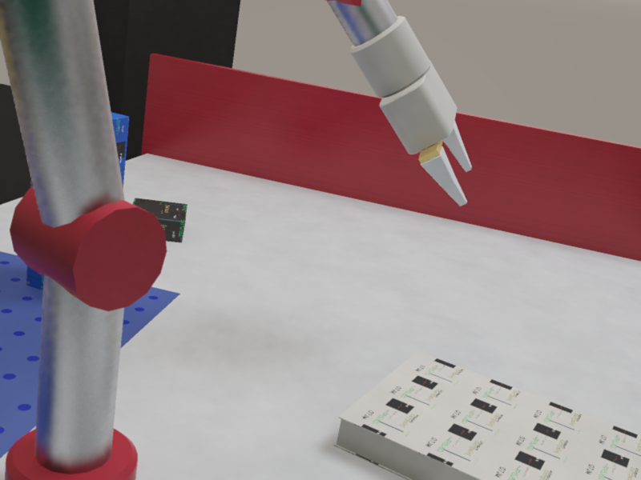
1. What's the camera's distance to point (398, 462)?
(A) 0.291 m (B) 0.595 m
(B) 0.595 m
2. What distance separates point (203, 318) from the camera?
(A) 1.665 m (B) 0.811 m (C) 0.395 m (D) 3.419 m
(B) 0.811 m
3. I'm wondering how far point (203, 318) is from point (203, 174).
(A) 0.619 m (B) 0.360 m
(A) 0.619 m
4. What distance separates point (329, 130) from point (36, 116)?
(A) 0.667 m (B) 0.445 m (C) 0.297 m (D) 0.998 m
(D) 0.998 m
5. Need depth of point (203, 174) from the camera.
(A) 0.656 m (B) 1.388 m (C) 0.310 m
(B) 1.388 m
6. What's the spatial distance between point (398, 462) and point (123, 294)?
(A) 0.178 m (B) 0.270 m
(B) 0.270 m
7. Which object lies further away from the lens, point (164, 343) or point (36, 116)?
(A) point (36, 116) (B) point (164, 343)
(B) point (164, 343)
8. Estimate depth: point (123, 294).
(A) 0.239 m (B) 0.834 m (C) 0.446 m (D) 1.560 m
(C) 0.446 m
